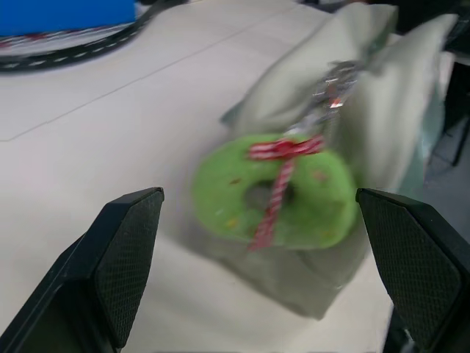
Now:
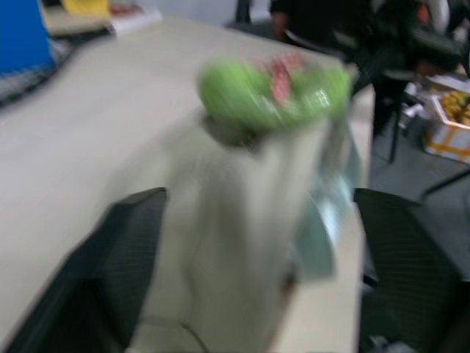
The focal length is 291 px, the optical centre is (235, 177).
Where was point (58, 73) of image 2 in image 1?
[139, 32]
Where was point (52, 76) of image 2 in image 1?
[134, 34]
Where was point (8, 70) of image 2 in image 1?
[99, 26]
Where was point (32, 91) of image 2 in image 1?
[117, 45]
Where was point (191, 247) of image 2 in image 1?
moved
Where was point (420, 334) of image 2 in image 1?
on the gripper
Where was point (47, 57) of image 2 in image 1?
[131, 16]
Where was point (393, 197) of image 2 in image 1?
on the gripper
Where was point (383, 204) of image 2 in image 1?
on the gripper
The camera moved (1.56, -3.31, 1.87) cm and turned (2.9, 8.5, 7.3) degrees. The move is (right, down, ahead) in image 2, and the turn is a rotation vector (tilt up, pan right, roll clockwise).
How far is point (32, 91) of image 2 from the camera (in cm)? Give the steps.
Match in image 1: (117, 45)
Lens distortion: small
Corrected for the turn = (117, 45) rotated by (-2.9, -8.5, -7.3) degrees = (50, 72)
Disparity in y = 72 − 91 = -19 px
Pixels from centre = 72 − 177 = -105 px
Depth = (focal length × move down − pixels from centre × move ahead) ÷ disparity = (291 × (-3.31) − (-105) × 1.87) ÷ (-19) = (-963.21 − (-196.35)) ÷ (-19) = -766.86 ÷ (-19) = 40.4 cm
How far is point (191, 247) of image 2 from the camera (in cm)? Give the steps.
Match in image 1: it moved, so can't triangulate
Estimated depth ≈ 12.1 cm
